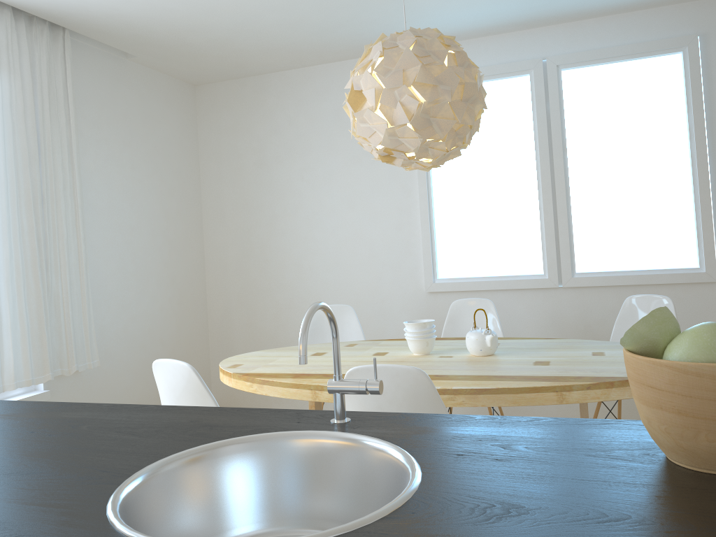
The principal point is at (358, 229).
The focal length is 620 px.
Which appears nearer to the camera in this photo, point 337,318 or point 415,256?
point 337,318

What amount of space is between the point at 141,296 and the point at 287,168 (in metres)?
1.47

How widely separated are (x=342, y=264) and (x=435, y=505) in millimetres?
4072

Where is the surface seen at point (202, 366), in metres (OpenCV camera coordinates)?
(-1.27, 1.12, 5.05)

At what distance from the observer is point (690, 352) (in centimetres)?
74

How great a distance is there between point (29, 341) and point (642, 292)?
373 cm

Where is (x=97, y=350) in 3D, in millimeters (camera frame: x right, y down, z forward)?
(-1624, 756, 3859)

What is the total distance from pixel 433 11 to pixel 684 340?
3473 millimetres

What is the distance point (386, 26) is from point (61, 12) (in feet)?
6.46

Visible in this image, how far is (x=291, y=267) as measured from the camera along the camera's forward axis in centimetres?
492

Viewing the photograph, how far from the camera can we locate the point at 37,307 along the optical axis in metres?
3.42

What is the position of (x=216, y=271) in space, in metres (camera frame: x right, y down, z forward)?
(-1.18, 0.35, 5.15)

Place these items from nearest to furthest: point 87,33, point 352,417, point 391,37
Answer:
point 352,417 < point 391,37 < point 87,33

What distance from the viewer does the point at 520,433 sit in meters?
0.95

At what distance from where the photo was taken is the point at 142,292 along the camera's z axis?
4.42 m

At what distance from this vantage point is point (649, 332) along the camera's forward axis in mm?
794

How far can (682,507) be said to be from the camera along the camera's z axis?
0.66 meters

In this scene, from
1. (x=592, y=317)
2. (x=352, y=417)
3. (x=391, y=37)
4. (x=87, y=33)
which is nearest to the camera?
(x=352, y=417)

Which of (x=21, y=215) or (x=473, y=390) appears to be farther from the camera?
(x=21, y=215)

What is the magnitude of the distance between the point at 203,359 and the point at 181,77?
2294 millimetres

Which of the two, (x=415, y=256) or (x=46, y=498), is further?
(x=415, y=256)

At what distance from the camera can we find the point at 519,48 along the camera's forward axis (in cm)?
435

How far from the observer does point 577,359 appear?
2.59m
